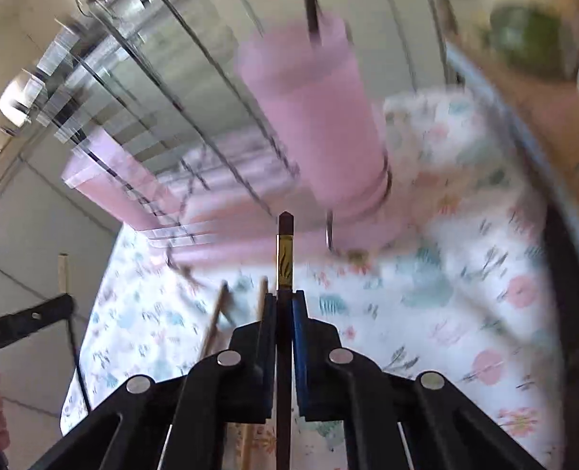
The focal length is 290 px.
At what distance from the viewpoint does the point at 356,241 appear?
20.8 centimetres

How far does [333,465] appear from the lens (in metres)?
0.146

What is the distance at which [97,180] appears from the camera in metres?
0.218

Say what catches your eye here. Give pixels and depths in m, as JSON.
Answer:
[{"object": "pink holder", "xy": [315, 114], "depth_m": 0.136}]

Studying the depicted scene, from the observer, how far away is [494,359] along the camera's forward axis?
0.133 metres

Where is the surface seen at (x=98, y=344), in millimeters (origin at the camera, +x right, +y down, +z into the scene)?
(-249, 144, 306)

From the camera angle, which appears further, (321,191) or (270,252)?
(270,252)

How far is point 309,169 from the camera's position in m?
0.177

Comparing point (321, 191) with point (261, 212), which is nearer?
point (321, 191)

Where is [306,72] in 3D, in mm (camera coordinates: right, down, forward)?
(8, -71, 114)

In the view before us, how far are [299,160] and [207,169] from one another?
0.582ft

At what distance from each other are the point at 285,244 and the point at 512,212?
174 mm

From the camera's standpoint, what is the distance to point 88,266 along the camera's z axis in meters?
0.855

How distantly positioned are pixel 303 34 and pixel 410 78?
90.2 centimetres

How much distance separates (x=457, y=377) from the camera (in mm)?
144

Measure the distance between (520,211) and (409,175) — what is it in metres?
0.106

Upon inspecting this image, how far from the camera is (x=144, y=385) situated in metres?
0.065

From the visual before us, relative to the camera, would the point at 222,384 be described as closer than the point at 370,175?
Yes
